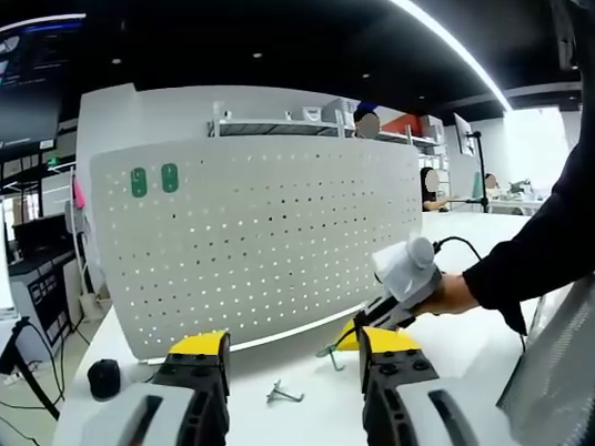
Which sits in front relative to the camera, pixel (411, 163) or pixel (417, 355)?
pixel (417, 355)
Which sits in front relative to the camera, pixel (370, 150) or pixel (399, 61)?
pixel (370, 150)
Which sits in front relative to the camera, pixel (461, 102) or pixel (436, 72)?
pixel (436, 72)
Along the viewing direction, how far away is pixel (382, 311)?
12 in
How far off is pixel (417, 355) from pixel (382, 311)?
10 in
